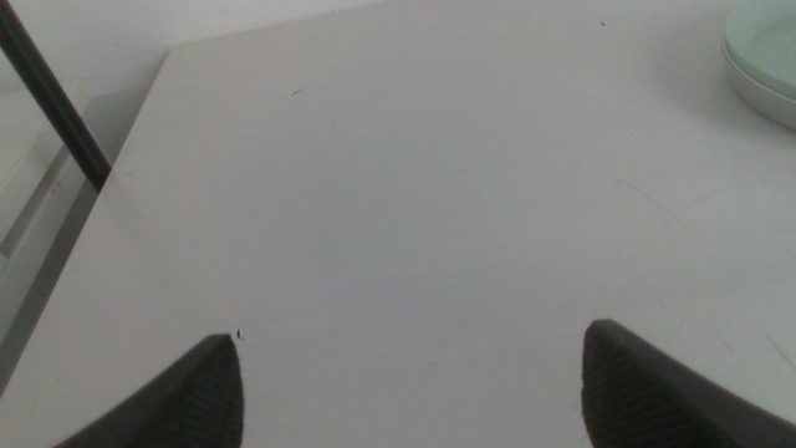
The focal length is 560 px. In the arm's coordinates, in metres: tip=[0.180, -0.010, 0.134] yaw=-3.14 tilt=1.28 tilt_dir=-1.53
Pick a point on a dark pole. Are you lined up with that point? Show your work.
Dark pole: at (51, 101)
Spot straight below the gripper: below the image
Error right in the image ≈ -0.242 m
Error up in the image ≈ 0.277 m
Image right, in the arm's axes = (cos(yaw), sin(yaw)) = (cos(-3.14), sin(-3.14)) = (-1.000, -0.002)
Image up, in the arm's axes = (-sin(yaw), cos(yaw)) = (0.002, -1.000)
Move = error right × image right + error up × image up = -0.242 × (-1.000, -0.002) + 0.277 × (0.002, -1.000) = (0.243, -0.277) m
Target = tip + move = (0.180, -0.010) + (0.243, -0.277) = (0.423, -0.287) m
Distance to move = √(0.243² + (-0.277)²) = 0.368 m
Lined up (within 0.02 m)? 0.368 ≥ 0.02, so no
